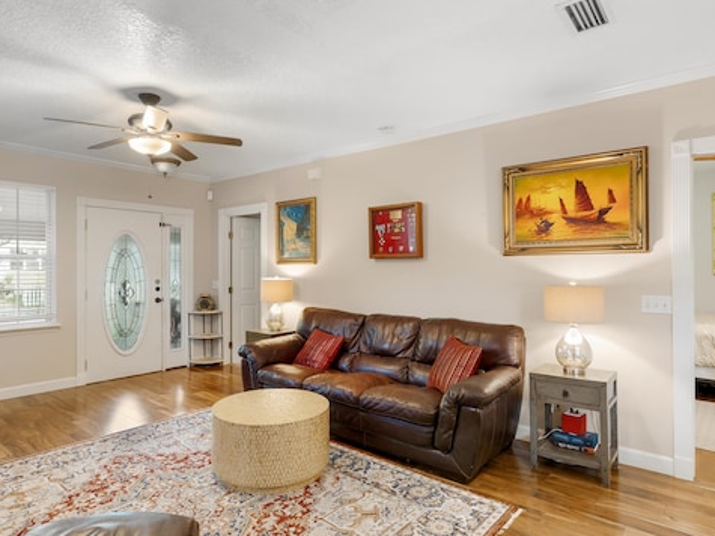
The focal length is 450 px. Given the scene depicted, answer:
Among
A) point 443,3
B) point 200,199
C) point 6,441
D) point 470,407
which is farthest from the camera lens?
point 200,199

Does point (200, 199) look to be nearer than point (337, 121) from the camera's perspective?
No

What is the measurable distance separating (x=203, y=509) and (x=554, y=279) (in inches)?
111

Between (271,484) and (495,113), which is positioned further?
(495,113)

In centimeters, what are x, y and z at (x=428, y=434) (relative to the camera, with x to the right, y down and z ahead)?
(44, 106, 285)

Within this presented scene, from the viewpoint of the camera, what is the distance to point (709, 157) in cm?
306

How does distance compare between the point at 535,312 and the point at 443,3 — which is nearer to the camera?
the point at 443,3

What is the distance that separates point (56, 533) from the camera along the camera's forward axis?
4.89 ft

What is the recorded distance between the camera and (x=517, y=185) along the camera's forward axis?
11.7 feet

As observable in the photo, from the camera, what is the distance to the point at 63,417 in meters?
3.83

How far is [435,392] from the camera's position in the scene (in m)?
3.14

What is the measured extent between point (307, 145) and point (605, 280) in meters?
2.99

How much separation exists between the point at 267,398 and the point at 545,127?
2.84 m

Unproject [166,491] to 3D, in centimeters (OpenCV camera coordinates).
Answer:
(-112, 131, 256)

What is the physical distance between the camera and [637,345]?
3110mm

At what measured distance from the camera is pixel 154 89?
123 inches

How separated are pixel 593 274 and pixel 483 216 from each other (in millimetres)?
940

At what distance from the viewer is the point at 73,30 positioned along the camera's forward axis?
2346 millimetres

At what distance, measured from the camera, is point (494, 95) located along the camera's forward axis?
333cm

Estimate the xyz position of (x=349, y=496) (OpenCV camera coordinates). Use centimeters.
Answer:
(-5, 130, 254)

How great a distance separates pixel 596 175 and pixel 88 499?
3824 millimetres

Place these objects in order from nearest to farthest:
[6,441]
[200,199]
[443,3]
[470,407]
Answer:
[443,3]
[470,407]
[6,441]
[200,199]

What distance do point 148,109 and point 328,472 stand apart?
2713mm
